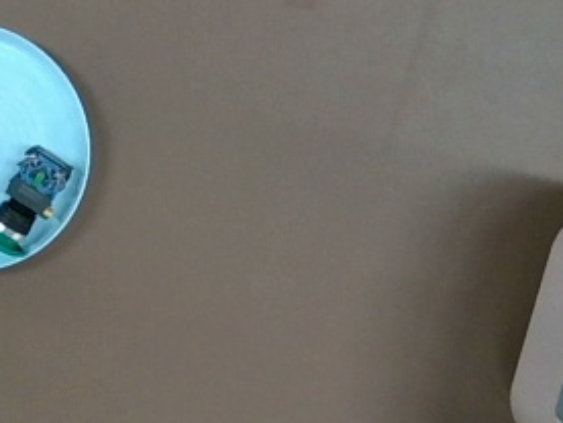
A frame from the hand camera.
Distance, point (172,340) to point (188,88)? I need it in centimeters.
19.4 centimeters
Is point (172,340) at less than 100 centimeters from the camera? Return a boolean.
True
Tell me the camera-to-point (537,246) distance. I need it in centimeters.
63.0 centimeters
